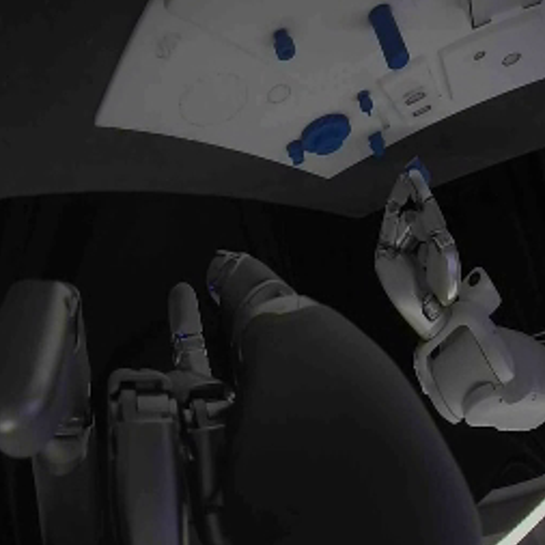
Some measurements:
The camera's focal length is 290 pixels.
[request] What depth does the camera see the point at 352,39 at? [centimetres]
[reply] ~19.9 centimetres
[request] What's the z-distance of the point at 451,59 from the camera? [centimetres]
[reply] ~24.0 centimetres
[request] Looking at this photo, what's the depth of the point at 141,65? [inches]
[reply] ~7.1 inches
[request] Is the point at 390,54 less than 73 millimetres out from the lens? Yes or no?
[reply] no
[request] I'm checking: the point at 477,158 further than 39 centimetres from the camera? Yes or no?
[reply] yes
